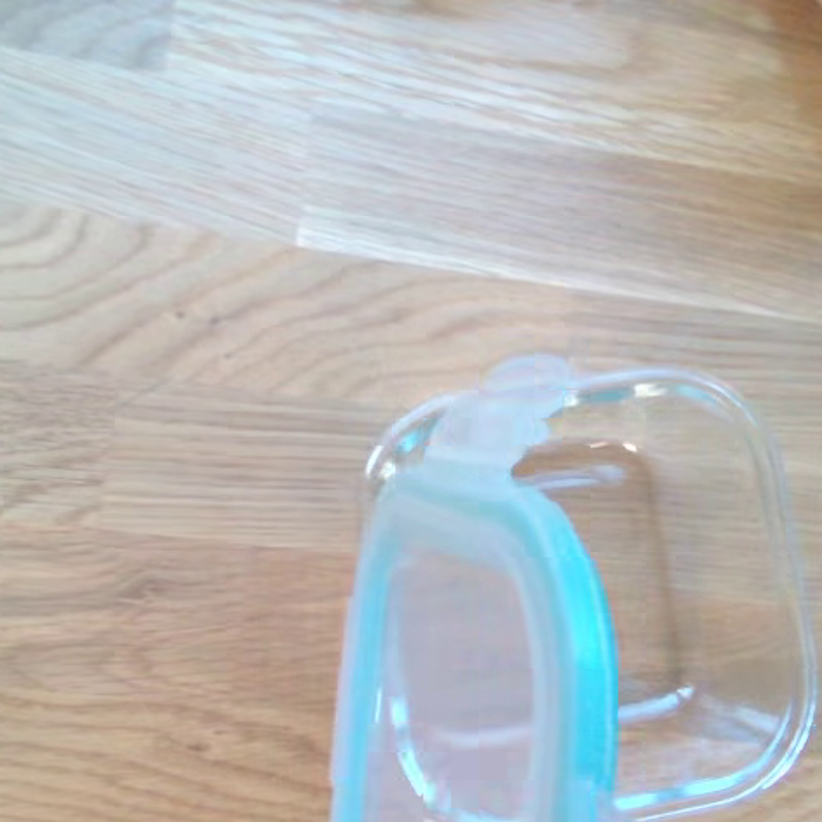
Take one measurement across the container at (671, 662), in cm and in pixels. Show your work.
Actual size: about 15.8 cm
Edge pixels: (354, 596), (801, 596)
Apparent size = 801 - 354 = 447 px
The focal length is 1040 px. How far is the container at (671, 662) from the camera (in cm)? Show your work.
Distance = focal length * actual size / apparent size = 1040 * 15.8 / 447 = 36.8 cm
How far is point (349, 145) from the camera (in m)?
0.359
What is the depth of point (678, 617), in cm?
36.1
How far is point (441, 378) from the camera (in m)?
0.356
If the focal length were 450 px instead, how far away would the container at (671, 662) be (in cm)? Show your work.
Distance = focal length * actual size / apparent size = 450 * 15.8 / 447 = 15.9 cm
